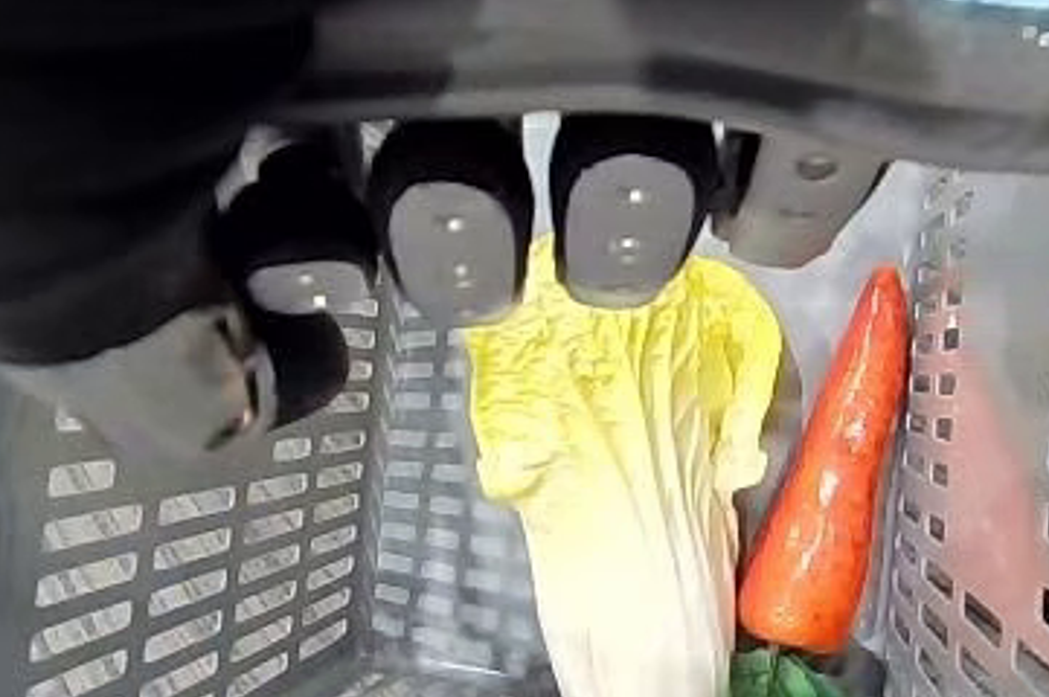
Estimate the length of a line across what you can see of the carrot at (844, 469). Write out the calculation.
True size ≈ 13.2 cm
Edges: (784, 643), (905, 295)
Size in the image = √((905 - 784)² + (643 - 295)²) = 368 px
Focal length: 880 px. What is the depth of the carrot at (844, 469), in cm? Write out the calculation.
Depth = focal length × true size / size in the image = 880 × 13.2 / 368 = 31.6 cm
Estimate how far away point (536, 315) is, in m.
0.325
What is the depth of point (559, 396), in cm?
31.6
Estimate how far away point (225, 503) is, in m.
0.316
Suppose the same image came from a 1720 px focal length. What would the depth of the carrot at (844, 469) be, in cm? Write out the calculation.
Depth = focal length × true size / size in the image = 1720 × 13.2 / 368 = 61.7 cm
